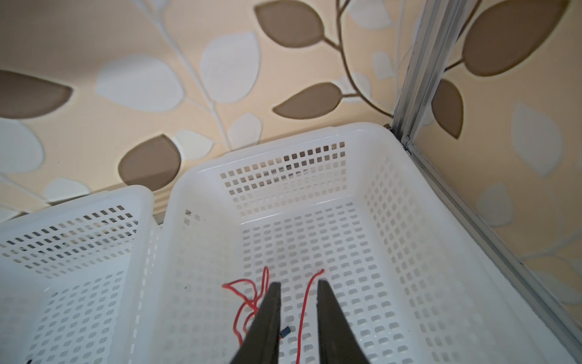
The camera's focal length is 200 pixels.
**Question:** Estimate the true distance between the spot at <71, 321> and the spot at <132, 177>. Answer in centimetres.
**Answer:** 18.6 cm

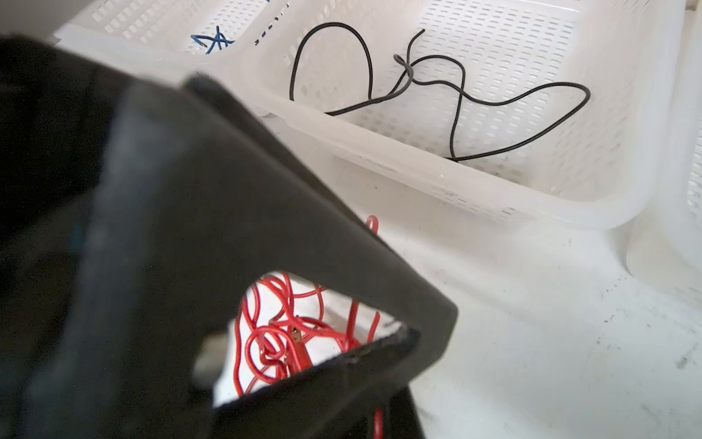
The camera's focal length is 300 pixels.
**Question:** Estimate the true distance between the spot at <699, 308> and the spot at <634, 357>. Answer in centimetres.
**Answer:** 5.6 cm

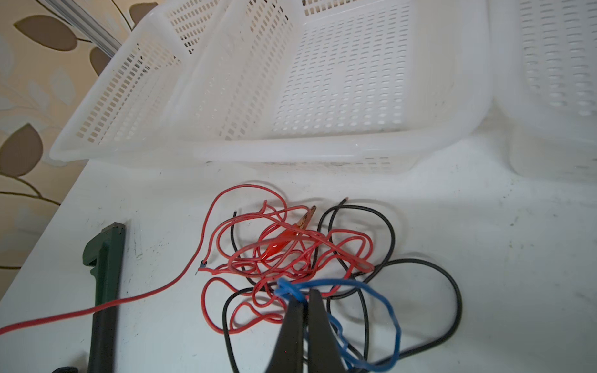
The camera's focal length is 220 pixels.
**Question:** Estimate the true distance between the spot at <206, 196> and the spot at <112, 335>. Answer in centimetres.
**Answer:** 18.8 cm

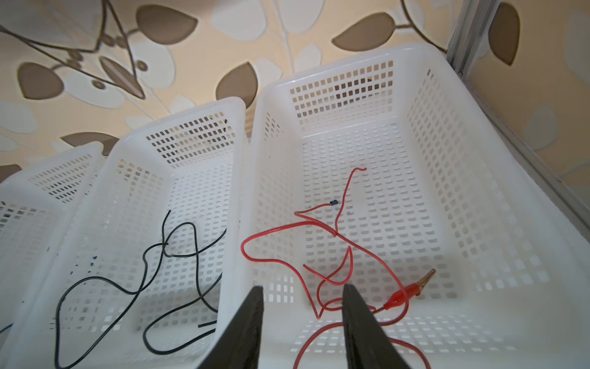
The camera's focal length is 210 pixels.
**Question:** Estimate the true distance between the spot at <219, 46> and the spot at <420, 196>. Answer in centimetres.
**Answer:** 38.2 cm

